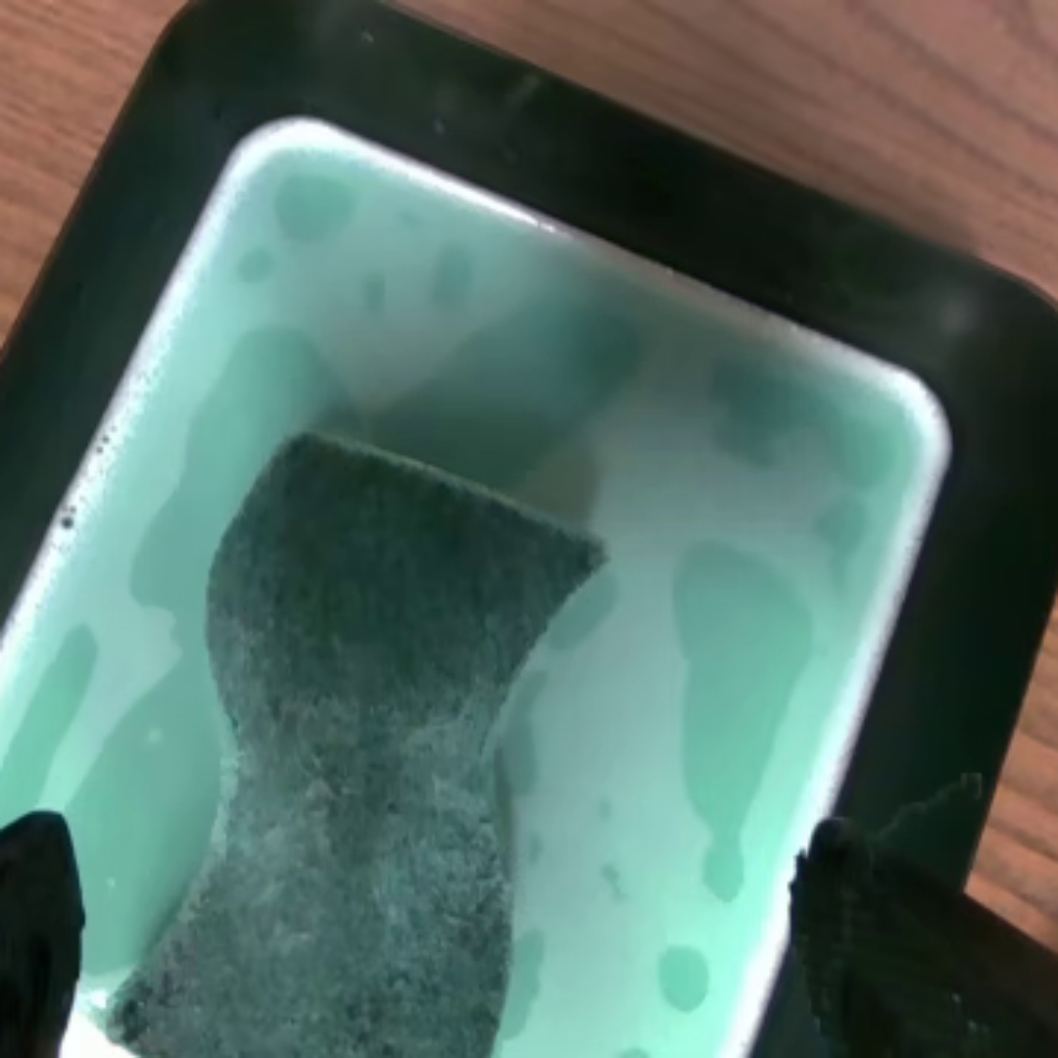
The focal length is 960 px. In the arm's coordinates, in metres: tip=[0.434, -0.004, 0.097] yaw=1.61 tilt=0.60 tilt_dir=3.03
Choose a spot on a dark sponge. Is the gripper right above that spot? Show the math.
Dark sponge: pixel (360, 733)
Where the gripper would land: (392, 784)
Offset right in the picture: about -0.007 m
Offset up in the picture: about 0.008 m
Picture right, in the arm's axes = (cos(yaw), sin(yaw)) = (cos(1.61), sin(1.61)) = (-0.039, 0.999)
Picture up, in the arm's axes = (-sin(yaw), cos(yaw)) = (-0.999, -0.039)
Move = offset right * picture right + offset up * picture up = -0.007 * (-0.039, 0.999) + 0.008 * (-0.999, -0.039) = (-0.008, -0.007) m
Target = tip + move = (0.434, -0.004) + (-0.008, -0.007) = (0.426, -0.011) m
Distance to move = sqrt((-0.008)^2 + (-0.007)^2) = 0.011 m
Lined up (within 0.02 m)? 0.011 < 0.02, so yes
